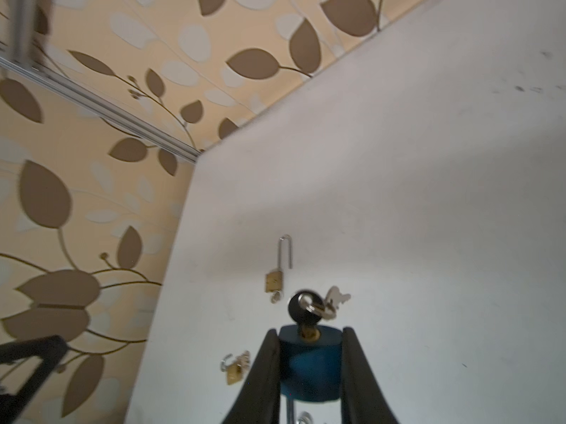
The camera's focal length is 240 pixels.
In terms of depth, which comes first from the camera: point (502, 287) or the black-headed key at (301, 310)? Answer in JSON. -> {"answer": "black-headed key at (301, 310)"}
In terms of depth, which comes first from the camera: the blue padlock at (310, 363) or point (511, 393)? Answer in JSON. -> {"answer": "blue padlock at (310, 363)"}
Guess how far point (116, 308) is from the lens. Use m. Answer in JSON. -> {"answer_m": 0.684}
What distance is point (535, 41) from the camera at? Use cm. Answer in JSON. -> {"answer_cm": 21.7}
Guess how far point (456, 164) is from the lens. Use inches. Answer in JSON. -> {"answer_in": 9.4}
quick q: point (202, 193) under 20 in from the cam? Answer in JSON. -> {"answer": false}
